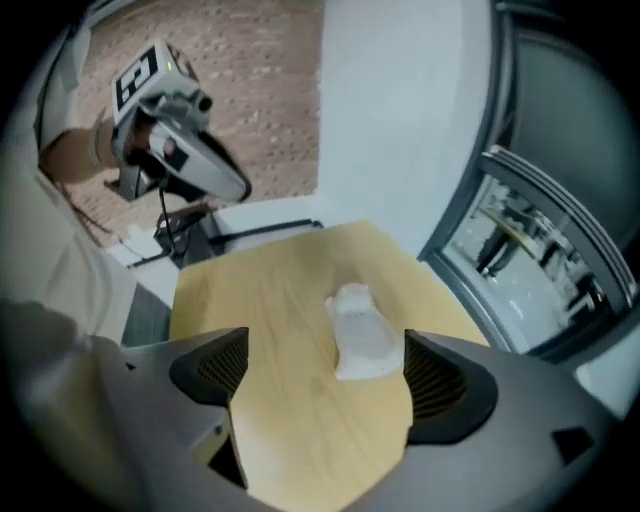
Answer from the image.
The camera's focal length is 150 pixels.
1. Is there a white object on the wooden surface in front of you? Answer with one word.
Yes
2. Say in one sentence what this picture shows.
A white object lies on a light wooden surface between the two black-tipped fingers of a gripper, while a person's hand holds another device nearby.
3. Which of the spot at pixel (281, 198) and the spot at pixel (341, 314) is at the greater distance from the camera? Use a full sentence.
Between the spot at pixel (281, 198) and the spot at pixel (341, 314), the greater distance from the camera belongs to the spot at pixel (281, 198).
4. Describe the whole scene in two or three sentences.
My gripper's fingers reach over a light wooden tabletop with a smooth white object on it. At the upper left, a person's hand holds a device with a black-and-white square marker, in front of a brownish, brick-like surface. A white wall is behind the table, and a dark-framed window or glass panel is on the right.
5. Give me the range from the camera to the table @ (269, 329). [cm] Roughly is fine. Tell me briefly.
Measured from the camera, the table @ (269, 329) is 26 cm away.
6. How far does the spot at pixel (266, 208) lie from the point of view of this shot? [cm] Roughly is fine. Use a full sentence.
The spot at pixel (266, 208) is at a depth of 143 cm.
